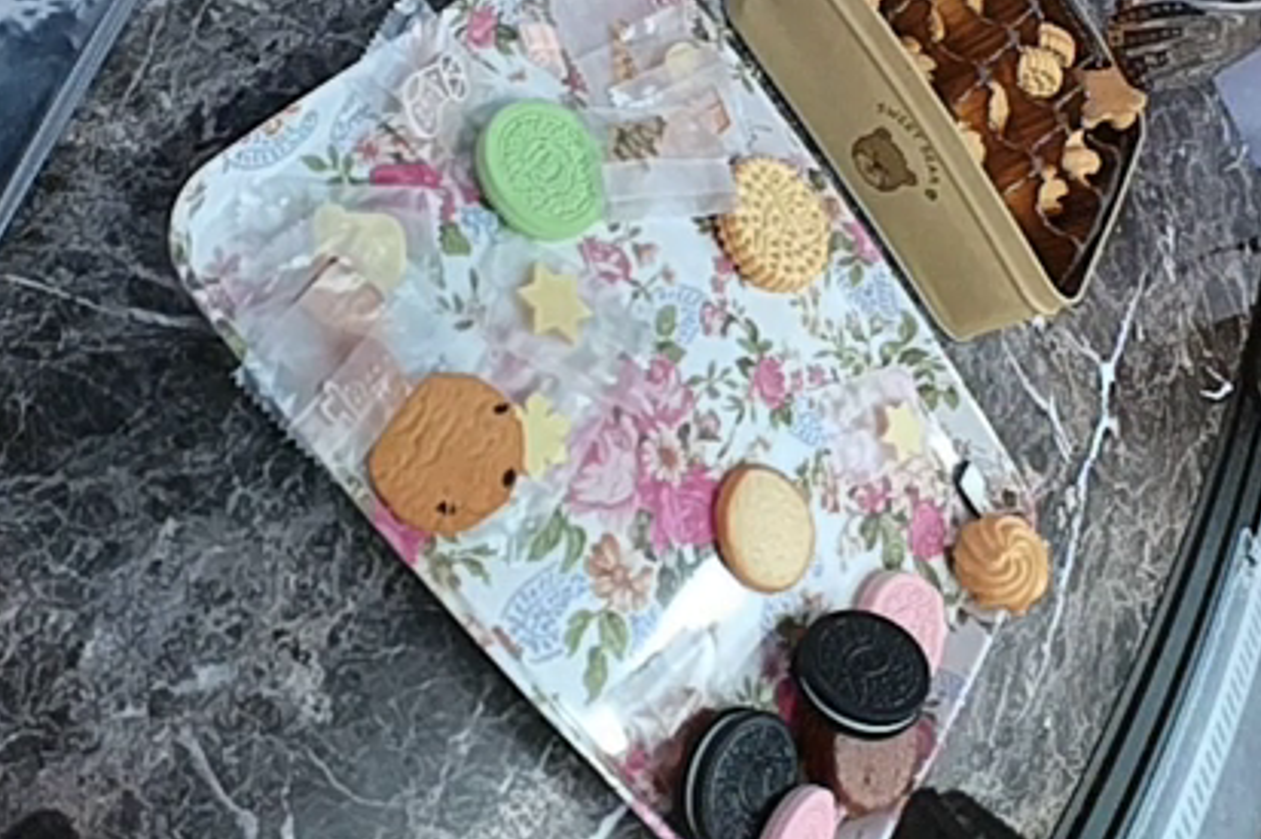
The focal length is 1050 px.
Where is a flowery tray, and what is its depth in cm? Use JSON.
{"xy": [596, 593], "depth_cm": 28.8}
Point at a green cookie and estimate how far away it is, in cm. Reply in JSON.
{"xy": [535, 151], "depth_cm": 31.0}
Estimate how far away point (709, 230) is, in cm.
34.5
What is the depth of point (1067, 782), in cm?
37.7
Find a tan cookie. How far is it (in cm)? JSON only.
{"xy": [447, 465], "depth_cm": 26.7}
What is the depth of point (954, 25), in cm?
39.9
